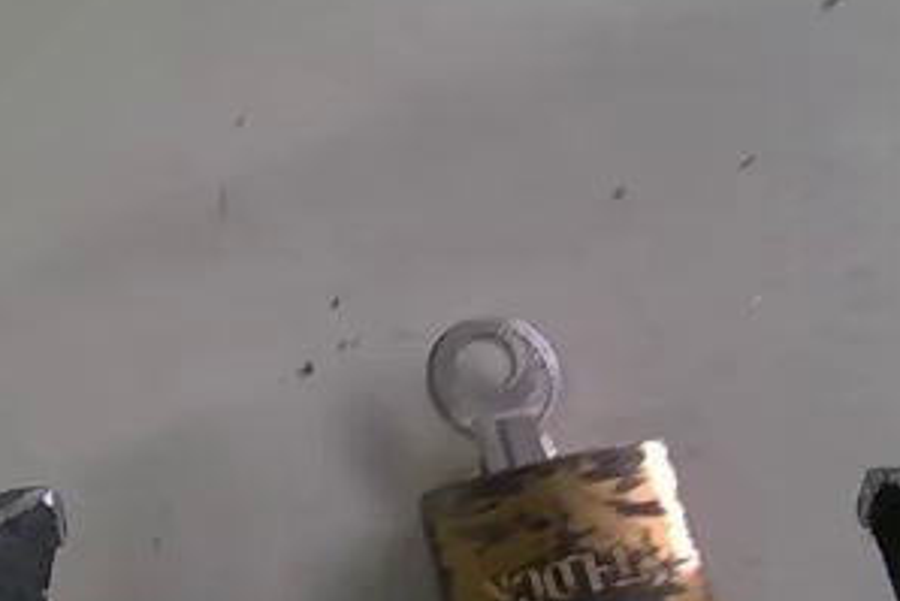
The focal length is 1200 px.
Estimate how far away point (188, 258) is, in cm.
13.5
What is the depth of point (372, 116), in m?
0.139
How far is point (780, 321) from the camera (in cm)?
12.9
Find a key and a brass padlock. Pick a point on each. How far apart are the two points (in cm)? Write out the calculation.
Key: pixel (487, 376), depth: about 12.7 cm
Brass padlock: pixel (569, 581), depth: about 10.8 cm
Offset in the image plane: about 2.0 cm
Depth offset = 12.7 - 10.8 = 1.9 cm
Distance = sqrt(offset in the image plane^2 + depth offset^2) = sqrt(2.0^2 + 1.9^2) = 2.8 cm
